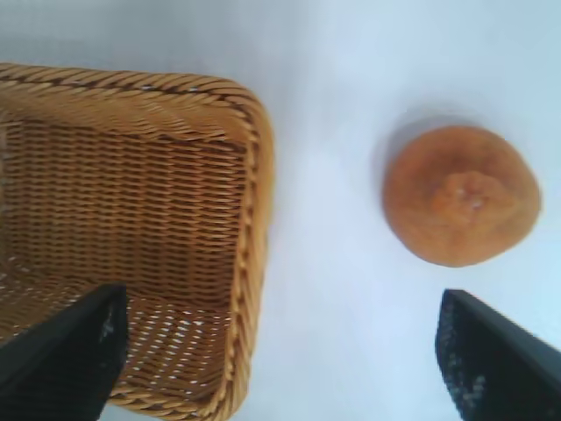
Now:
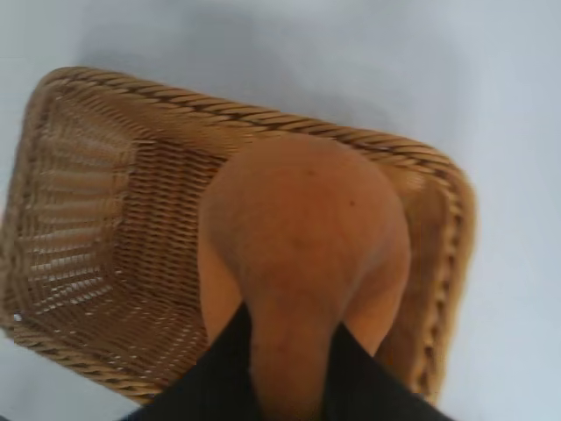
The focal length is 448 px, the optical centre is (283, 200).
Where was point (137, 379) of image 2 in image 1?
hidden
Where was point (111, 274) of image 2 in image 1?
[5, 262]
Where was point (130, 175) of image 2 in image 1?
[4, 161]
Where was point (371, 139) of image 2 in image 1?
[172, 82]
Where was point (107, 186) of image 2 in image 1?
out of view
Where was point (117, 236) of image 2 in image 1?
[4, 224]
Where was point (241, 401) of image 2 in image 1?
on the gripper
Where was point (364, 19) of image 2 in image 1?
out of view
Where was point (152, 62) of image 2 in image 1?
out of view
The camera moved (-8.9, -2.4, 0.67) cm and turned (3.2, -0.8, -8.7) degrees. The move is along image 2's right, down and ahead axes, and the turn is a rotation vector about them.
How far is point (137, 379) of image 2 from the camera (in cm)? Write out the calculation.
Same point in image 1: hidden, so can't triangulate
Depth: about 27.3 cm
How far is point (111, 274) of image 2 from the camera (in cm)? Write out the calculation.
Same point in image 1: (5, 262)
Lens distortion: small
With the camera's turn undone = (5, 262) rotated by (-3.2, 0.8, 8.7) degrees = (4, 245)
Parallax in x = 4 - 111 = -107 px
Pixels from centre = 4 - 283 = -279 px
Depth = (focal length * move right - pixels from centre * move ahead) / parallax = (448 * (-8.9) - (-279) * 0.67) / (-107) = (-3987.2 - (-186.93)) / (-107) = -3800.27 / (-107) = 35.5 cm
